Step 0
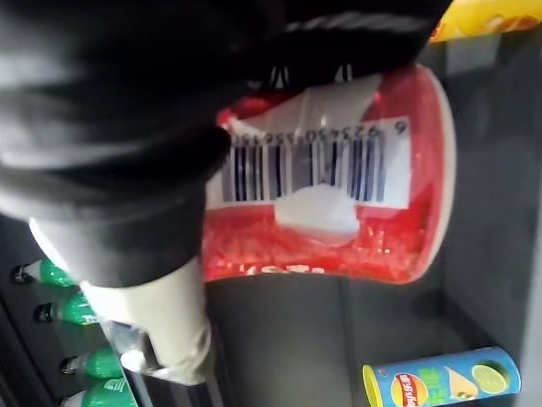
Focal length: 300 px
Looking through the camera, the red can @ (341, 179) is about 0.083 m away.
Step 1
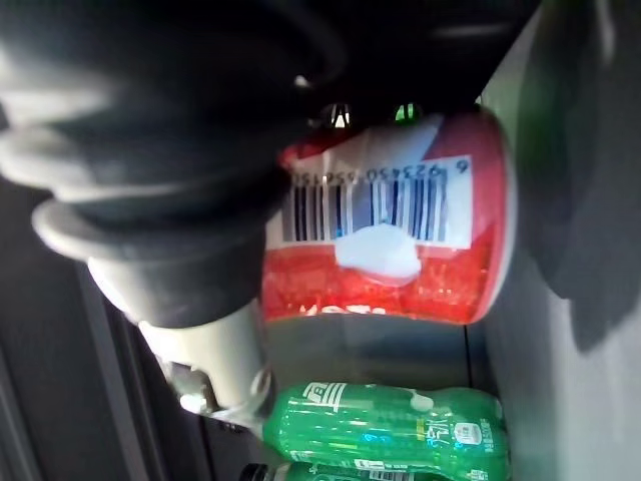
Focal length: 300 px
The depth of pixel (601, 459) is 0.068 m.
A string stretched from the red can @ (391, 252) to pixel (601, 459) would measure 0.068 m.
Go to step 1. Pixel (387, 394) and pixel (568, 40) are 0.224 m apart.
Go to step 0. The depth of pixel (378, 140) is 0.080 m.
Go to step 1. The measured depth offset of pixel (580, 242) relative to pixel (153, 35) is 0.030 m.
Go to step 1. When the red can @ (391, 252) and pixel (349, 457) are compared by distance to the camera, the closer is the red can @ (391, 252).
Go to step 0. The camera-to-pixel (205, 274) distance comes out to 0.093 m.
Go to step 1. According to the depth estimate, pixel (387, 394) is 0.228 m from the camera.
